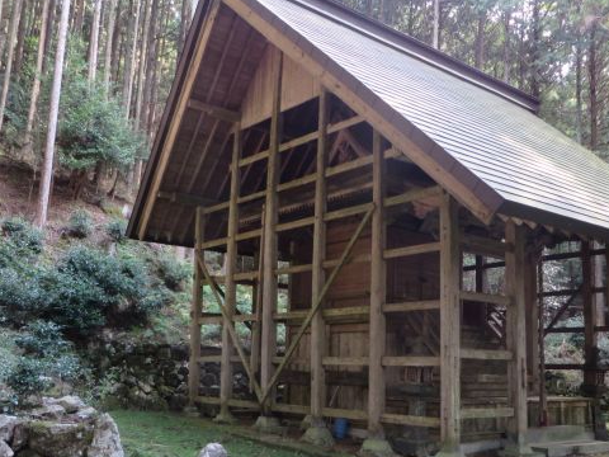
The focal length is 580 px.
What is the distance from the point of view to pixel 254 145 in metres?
11.8

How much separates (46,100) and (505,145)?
650 inches

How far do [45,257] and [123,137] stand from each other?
209 inches

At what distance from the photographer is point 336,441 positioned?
27.7ft

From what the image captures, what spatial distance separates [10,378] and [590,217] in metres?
6.15

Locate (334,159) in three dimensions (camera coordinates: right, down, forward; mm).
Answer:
(590, -1330, 11332)

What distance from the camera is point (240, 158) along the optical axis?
36.3 ft

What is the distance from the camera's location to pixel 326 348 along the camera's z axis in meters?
9.93

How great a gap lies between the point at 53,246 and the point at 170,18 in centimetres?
1644

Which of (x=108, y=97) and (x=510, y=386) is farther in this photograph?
(x=108, y=97)

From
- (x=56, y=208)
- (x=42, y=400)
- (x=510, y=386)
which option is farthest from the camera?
(x=56, y=208)

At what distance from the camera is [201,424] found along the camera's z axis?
969cm

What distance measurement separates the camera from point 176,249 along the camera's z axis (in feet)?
70.0

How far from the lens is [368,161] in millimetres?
7976

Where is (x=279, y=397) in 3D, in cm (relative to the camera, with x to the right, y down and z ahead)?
(-49, 340, 1170)

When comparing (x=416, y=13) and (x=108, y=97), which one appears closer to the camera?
(x=108, y=97)

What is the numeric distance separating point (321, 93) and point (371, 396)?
4493 mm

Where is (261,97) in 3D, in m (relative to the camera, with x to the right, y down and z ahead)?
(-0.73, -2.30, 10.50)

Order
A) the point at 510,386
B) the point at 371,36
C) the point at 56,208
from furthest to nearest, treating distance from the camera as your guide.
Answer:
the point at 56,208 → the point at 371,36 → the point at 510,386

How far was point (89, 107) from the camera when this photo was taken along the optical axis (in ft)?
59.1

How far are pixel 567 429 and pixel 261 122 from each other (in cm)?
723

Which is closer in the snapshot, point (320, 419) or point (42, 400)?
point (42, 400)

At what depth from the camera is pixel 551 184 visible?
6.77 meters
